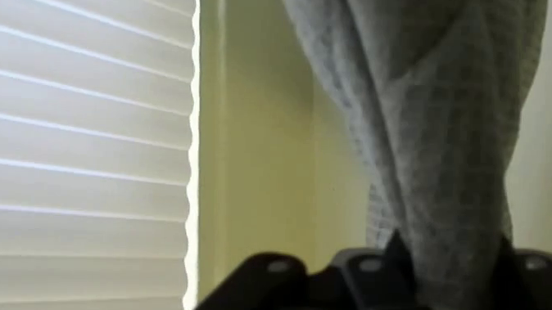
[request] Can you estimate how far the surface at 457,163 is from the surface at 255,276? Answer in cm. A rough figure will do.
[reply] around 5 centimetres
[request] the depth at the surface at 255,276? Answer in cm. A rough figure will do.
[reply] around 12 centimetres
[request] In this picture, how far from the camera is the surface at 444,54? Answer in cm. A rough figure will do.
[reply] around 11 centimetres
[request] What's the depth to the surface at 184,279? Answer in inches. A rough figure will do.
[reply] around 13 inches
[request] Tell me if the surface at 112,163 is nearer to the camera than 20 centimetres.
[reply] no
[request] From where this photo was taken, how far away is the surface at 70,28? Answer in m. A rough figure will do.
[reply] around 0.32 metres
